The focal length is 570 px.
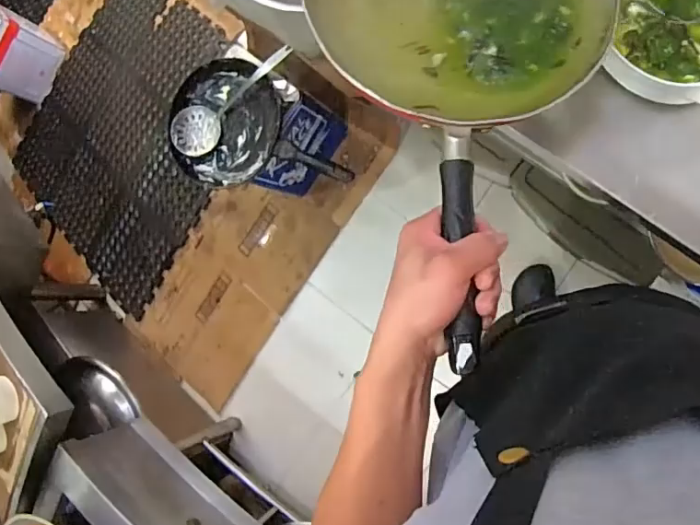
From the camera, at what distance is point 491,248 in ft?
1.274

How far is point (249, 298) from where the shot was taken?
1585 millimetres

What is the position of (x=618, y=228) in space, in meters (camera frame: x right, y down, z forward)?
(0.479, -0.054, 0.943)

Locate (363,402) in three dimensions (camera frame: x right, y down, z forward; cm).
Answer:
(0.6, 10.0, 40.5)

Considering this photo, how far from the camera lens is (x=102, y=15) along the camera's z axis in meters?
1.762

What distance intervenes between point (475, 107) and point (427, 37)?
0.090m

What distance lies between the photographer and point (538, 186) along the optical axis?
3.329 ft

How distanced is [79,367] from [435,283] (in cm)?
124.5

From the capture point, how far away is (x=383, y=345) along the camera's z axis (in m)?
0.391

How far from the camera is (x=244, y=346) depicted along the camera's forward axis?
5.272 ft

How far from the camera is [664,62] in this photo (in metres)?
0.496

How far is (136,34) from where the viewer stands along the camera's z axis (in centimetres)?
170.7

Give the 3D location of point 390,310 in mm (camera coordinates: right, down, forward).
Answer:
(27, 33, 392)

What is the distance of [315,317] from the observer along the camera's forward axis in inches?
59.09
